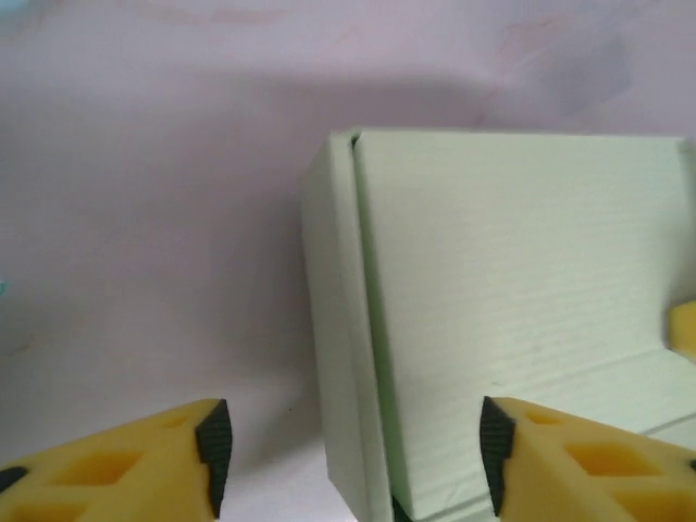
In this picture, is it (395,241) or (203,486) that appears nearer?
(203,486)

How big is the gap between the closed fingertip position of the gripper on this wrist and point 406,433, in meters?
0.019

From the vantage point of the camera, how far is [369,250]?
11.0 cm

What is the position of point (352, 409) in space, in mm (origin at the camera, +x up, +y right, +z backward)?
(-38, 1, -108)

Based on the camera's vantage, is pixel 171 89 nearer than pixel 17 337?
No

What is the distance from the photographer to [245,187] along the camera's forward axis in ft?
0.494

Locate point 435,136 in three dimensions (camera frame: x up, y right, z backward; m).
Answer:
(0.035, 0.025, -0.122)

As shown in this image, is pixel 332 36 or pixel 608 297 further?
pixel 332 36

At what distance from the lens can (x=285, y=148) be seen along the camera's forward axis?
0.162 meters

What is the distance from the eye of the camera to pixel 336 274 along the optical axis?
0.113 m

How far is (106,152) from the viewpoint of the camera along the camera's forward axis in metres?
0.127

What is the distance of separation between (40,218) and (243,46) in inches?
3.64

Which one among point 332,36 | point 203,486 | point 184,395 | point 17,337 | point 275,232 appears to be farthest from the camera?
point 332,36

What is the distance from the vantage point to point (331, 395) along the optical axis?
0.128 m

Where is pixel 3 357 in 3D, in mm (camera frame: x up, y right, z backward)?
(-24, -87, -107)

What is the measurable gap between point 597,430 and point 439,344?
4.4 cm

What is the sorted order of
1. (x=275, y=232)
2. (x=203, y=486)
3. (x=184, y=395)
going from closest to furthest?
(x=203, y=486) < (x=184, y=395) < (x=275, y=232)

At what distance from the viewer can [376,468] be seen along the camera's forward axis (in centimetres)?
10.3

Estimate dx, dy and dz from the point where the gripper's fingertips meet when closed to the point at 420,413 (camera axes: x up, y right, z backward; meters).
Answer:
(-0.004, 0.017, -0.014)

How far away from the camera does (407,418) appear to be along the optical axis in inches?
4.19

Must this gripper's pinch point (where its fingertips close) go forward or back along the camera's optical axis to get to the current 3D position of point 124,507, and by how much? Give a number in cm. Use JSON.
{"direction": "back", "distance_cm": 3.9}

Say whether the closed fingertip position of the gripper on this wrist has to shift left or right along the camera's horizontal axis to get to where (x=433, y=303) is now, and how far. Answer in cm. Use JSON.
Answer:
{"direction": "right", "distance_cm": 2.1}

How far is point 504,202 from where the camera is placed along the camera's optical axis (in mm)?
128

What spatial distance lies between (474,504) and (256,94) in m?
0.151

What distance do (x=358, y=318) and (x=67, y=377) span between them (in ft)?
0.261

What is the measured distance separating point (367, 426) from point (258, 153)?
10.2 cm

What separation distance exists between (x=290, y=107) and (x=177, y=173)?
0.176ft
